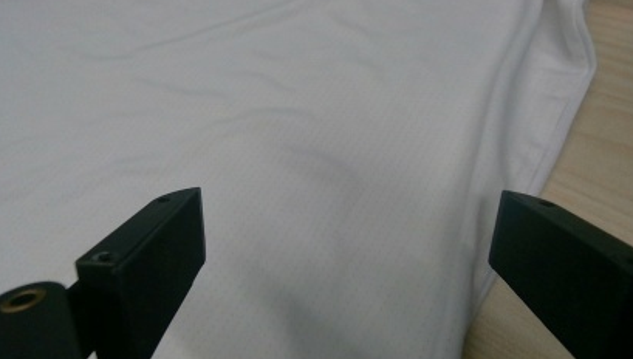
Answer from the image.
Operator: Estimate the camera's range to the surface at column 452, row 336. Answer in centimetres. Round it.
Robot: 11 centimetres
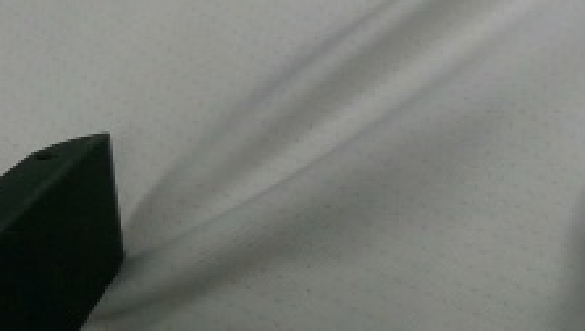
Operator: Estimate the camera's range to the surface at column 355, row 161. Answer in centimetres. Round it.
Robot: 13 centimetres
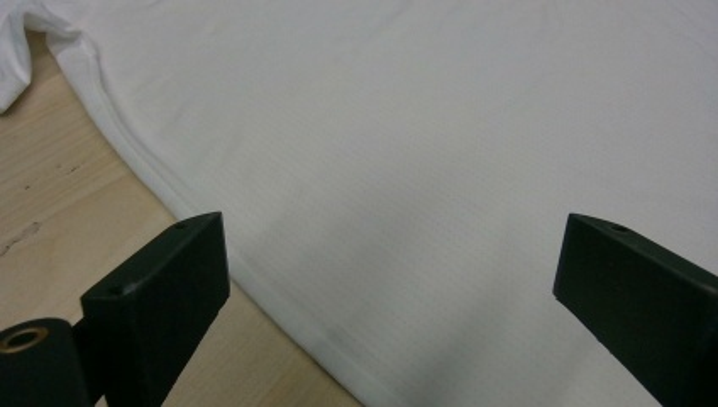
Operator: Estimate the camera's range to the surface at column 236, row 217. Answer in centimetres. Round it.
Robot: 16 centimetres
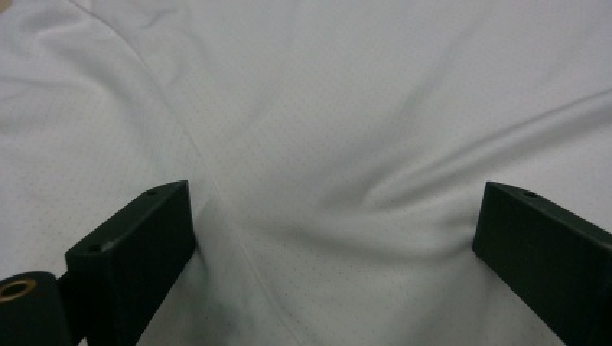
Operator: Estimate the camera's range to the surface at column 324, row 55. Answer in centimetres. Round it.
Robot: 14 centimetres
